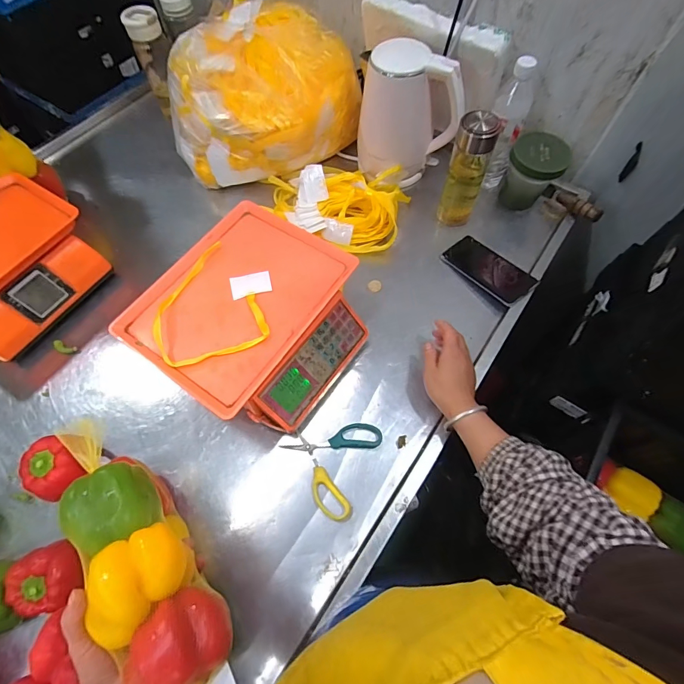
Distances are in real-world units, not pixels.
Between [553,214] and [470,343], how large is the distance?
34.2 centimetres

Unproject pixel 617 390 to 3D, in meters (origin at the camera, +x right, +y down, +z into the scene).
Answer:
(0.415, 0.073, 0.564)

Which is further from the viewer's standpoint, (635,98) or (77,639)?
(635,98)

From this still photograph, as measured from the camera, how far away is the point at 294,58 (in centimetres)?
68.8

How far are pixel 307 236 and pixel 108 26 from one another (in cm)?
103.1

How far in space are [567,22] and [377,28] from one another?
0.32 metres

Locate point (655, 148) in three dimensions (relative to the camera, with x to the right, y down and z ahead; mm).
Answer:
(552, -341, 660)

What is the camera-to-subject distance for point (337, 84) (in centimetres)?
71.2

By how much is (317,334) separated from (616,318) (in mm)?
515

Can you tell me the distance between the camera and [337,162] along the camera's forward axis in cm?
84.4

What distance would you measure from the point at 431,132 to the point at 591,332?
0.48 metres

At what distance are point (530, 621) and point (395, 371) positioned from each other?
0.42 meters

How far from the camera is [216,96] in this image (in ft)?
2.23

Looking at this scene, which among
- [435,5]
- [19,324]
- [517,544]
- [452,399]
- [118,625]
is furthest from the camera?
[435,5]

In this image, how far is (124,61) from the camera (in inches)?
44.01

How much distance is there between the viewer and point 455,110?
662 millimetres

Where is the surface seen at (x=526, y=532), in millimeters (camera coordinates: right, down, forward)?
(183, 190, 373)

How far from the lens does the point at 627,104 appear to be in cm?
64.1

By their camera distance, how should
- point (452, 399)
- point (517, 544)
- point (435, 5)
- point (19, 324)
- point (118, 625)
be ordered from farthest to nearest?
point (435, 5) > point (19, 324) > point (452, 399) > point (517, 544) > point (118, 625)

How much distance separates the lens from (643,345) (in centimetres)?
50.7

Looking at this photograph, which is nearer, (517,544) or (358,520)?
(517,544)

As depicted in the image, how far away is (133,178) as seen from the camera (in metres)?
0.83

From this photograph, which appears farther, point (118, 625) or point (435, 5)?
point (435, 5)
